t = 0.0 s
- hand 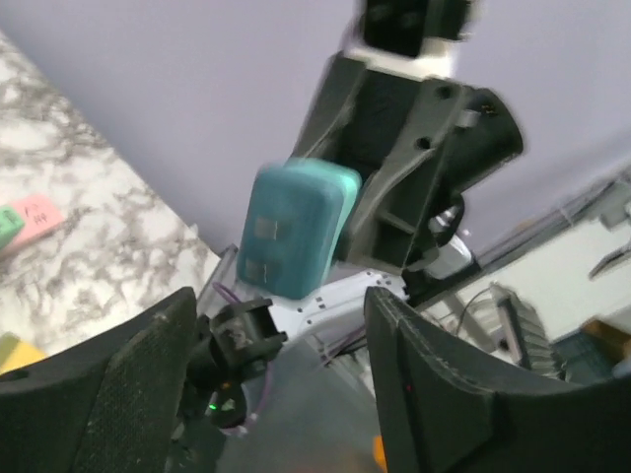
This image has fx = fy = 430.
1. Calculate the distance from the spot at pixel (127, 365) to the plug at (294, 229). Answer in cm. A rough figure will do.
~6 cm.
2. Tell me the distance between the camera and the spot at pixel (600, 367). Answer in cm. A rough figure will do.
~231 cm.
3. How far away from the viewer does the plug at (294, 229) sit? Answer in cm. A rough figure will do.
~13 cm.
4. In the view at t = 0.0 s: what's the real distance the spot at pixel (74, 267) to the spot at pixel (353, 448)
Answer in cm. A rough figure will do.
~57 cm.
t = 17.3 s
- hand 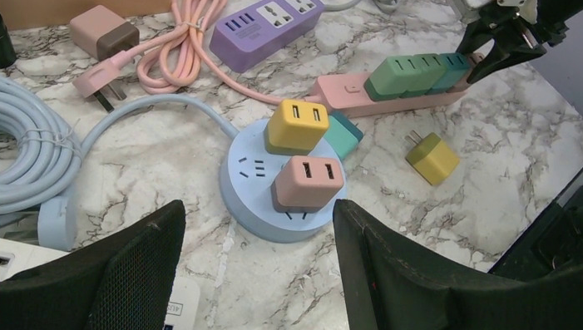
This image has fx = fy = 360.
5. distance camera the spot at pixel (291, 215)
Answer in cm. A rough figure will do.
~29 cm.
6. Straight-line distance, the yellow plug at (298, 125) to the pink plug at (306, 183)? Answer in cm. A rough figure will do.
~5 cm.
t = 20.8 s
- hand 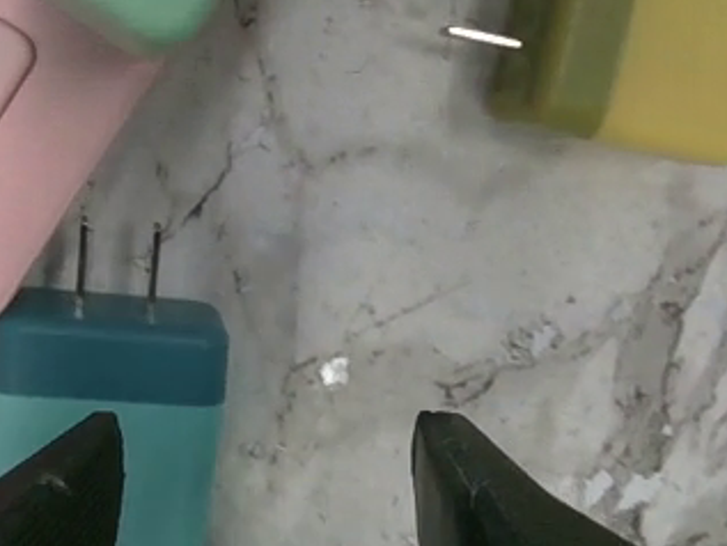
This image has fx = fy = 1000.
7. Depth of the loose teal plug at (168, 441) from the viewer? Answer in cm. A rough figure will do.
~17 cm.
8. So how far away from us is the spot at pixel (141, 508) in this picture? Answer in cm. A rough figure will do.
~17 cm.
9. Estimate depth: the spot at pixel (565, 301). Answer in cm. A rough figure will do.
~22 cm.
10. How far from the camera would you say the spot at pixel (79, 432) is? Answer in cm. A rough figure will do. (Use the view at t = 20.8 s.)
~13 cm.
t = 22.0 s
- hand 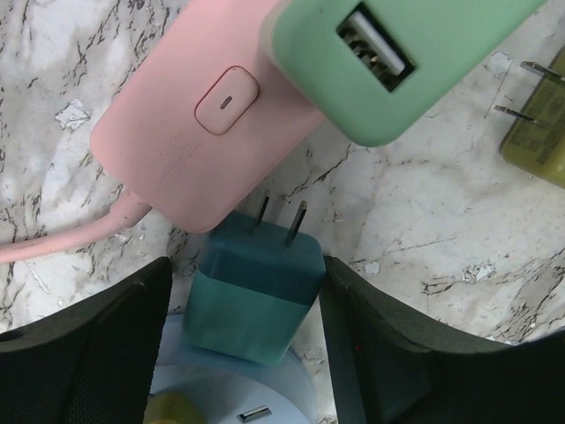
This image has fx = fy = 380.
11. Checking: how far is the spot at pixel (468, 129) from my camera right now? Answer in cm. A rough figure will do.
~13 cm.
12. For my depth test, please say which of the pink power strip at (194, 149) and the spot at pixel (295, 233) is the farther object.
The spot at pixel (295, 233).
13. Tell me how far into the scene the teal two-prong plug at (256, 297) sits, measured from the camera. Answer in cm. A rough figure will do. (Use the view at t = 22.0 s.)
~13 cm.
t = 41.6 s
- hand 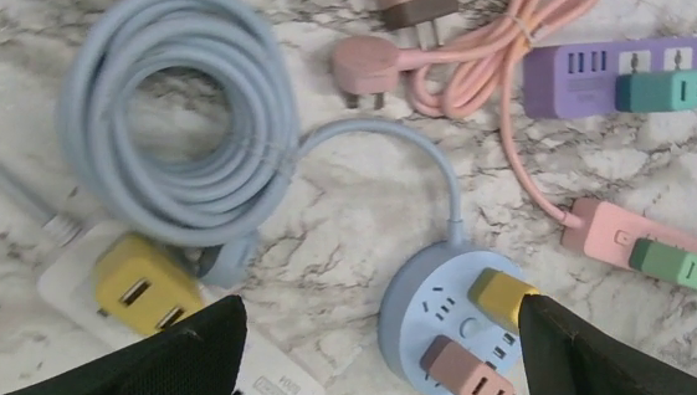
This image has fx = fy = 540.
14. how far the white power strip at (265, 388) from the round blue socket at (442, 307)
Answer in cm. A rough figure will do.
~12 cm.
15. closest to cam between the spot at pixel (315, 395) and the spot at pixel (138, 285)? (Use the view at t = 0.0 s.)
The spot at pixel (138, 285).
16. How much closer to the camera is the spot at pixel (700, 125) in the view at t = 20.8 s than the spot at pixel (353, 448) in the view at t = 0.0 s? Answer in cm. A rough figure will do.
59 cm.
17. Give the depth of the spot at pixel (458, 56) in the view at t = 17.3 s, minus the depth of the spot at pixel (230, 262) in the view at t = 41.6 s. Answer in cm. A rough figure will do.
15 cm.
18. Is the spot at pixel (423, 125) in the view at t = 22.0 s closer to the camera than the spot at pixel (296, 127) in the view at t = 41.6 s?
Yes.
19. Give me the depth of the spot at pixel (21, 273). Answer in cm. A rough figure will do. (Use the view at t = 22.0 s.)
~15 cm.
